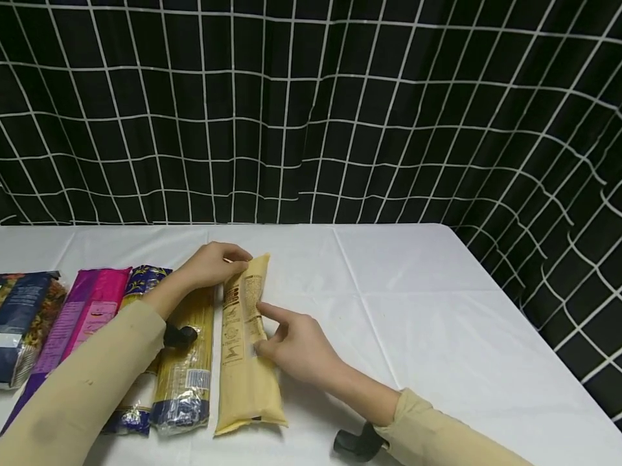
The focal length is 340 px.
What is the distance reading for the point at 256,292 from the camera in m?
0.515

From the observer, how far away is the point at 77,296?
1.623 feet

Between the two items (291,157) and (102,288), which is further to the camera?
(291,157)

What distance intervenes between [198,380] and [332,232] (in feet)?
1.445

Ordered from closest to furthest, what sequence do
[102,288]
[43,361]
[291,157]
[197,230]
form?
[43,361] < [102,288] < [291,157] < [197,230]

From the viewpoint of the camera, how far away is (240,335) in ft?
1.560

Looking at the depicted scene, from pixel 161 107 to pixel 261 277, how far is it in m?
0.366

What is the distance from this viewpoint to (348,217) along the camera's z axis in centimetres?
77.3

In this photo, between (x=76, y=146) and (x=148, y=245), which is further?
(x=148, y=245)

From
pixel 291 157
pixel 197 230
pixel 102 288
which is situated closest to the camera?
pixel 102 288

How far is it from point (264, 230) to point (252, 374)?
368 millimetres

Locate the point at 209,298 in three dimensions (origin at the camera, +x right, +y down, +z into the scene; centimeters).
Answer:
(-16.7, 12.0, 53.8)

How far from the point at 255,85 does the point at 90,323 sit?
1.639ft

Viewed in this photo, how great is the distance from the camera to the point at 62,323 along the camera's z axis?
1.503ft

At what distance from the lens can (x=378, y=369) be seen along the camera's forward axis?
1.677 feet

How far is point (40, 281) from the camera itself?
467 mm

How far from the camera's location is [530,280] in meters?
0.693

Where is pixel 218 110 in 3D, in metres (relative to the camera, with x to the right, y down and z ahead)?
(-0.161, -0.238, 0.571)

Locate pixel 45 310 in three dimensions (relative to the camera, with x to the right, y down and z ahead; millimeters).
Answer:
(-399, 131, 452)

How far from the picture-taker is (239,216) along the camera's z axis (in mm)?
731

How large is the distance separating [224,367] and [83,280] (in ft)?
0.980

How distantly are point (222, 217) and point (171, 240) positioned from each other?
0.121 meters
